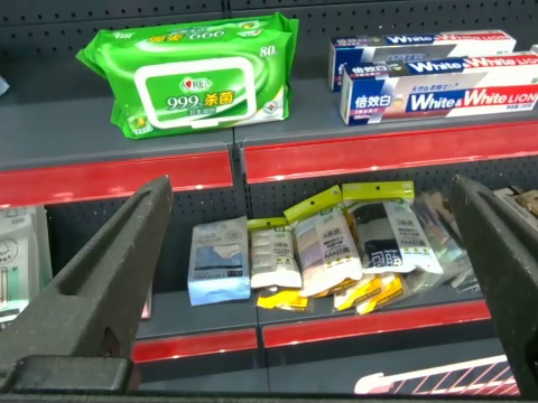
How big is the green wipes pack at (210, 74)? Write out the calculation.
Real size: about 18.7 cm
Edges: (111, 85), (290, 67)
Apparent size = sqrt((290 - 111)^2 + (85 - 67)^2) = 180 px
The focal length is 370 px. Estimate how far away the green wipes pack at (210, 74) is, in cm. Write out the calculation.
Depth = focal length * real size / apparent size = 370 * 18.7 / 180 = 38.4 cm
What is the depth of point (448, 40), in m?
0.48
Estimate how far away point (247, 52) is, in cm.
36.9
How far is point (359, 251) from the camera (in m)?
0.80
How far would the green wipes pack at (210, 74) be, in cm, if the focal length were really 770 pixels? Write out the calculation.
Depth = focal length * real size / apparent size = 770 * 18.7 / 180 = 80.0 cm
